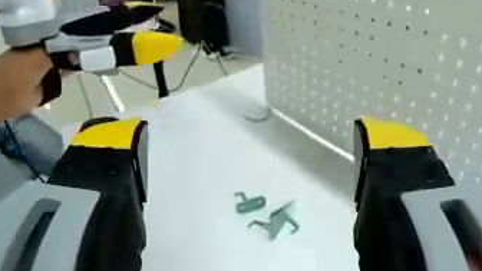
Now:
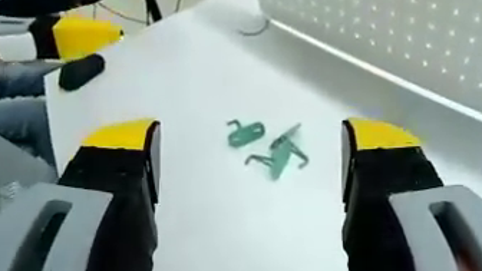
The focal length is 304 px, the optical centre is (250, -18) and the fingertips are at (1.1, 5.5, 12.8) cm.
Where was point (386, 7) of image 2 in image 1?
[374, 103]
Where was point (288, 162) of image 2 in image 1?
[283, 228]
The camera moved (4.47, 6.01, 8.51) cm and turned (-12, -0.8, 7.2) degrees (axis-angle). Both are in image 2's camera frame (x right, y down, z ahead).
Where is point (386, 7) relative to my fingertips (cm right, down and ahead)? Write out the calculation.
Same point in image 1: (374, 103)
Lens distortion: too large to triangulate
Depth by eye ≈ 32.6 cm
Right of the camera ≈ 15.8 cm
Down from the camera ≈ 3.0 cm
Offset = (right, down, depth) - fingertips = (15.8, 3.0, 32.6) - (1.1, 5.5, 12.8) = (14.7, -2.5, 19.8) cm
If I closed now, would that point be between the fingertips? no
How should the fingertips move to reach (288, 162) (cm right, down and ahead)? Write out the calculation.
Same point in image 1: (283, 228)
Lens distortion: too large to triangulate
Depth by eye ≈ 27.8 cm
Right of the camera ≈ 4.0 cm
Down from the camera ≈ 19.1 cm
Offset = (right, down, depth) - fingertips = (4.0, 19.1, 27.8) - (1.1, 5.5, 12.8) = (2.9, 13.6, 15.0) cm
If I closed now, would that point be between the fingertips? no
